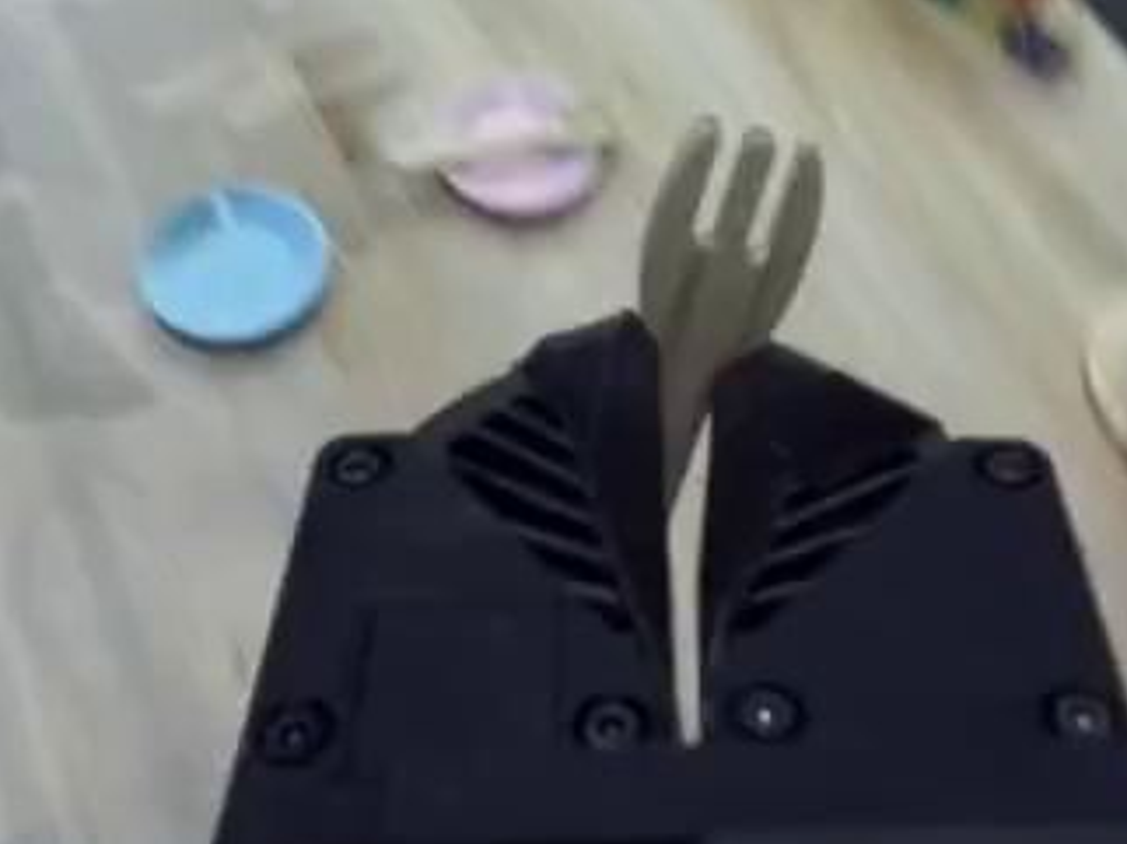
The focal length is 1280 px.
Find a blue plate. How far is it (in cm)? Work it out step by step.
Pixel: (232, 264)
Edge pixels: (141, 266), (327, 266)
Size in pixels = 327 - 141 = 186 px
Physical size: about 7.8 cm
Depth = focal length * physical size / size in pixels = 1280 * 7.8 / 186 = 53.7 cm
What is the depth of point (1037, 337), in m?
0.59
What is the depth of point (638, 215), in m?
0.60
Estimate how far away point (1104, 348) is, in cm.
57.9
